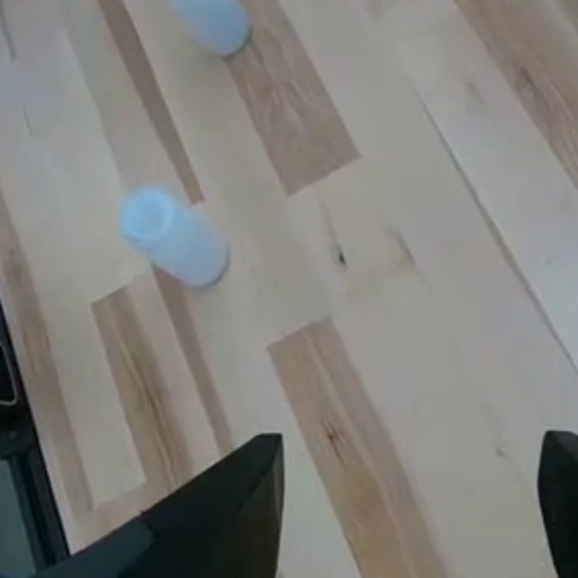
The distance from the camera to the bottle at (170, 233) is 12.5 inches.
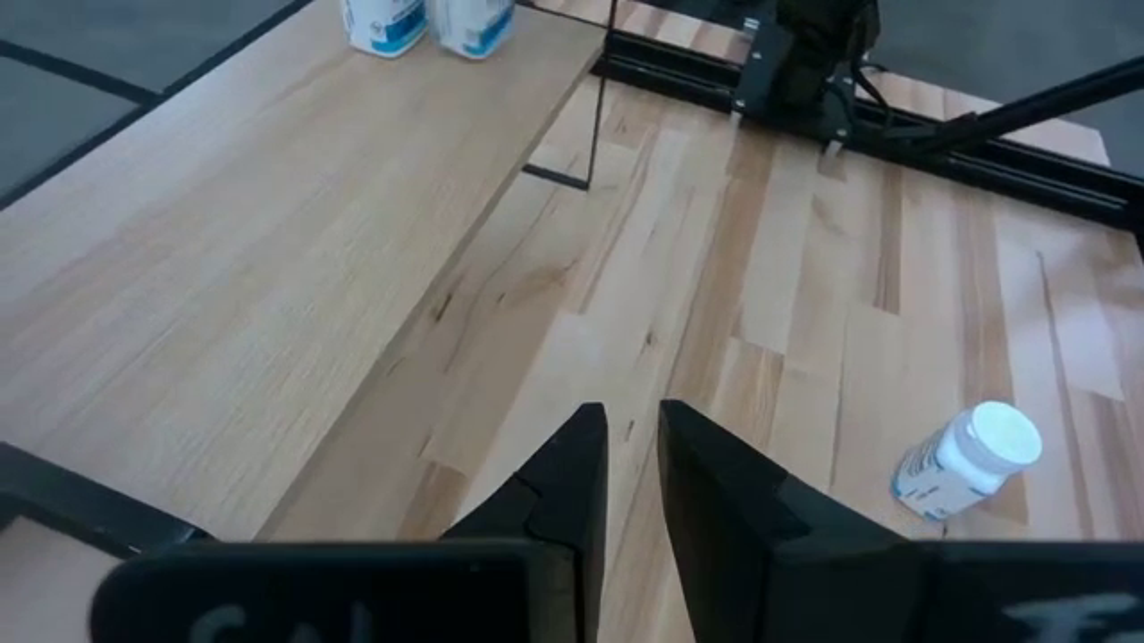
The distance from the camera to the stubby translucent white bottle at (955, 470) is 13.3 inches.
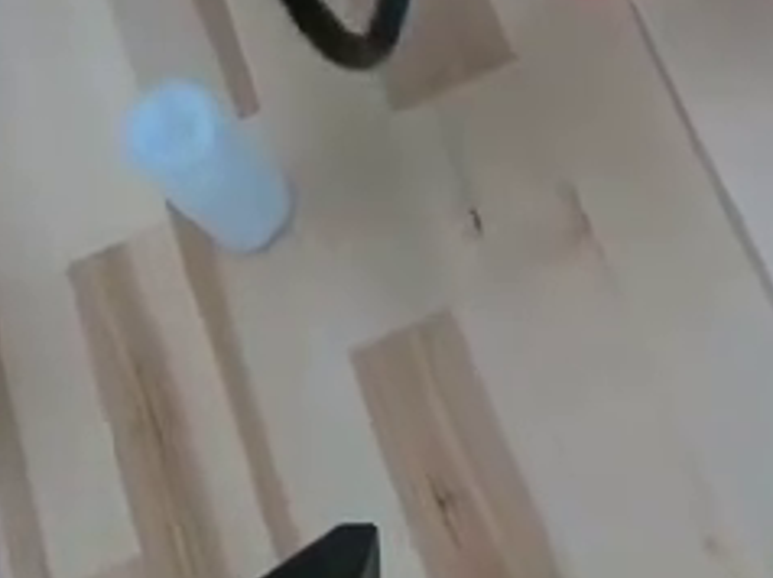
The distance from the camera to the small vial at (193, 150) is 12.2 inches.
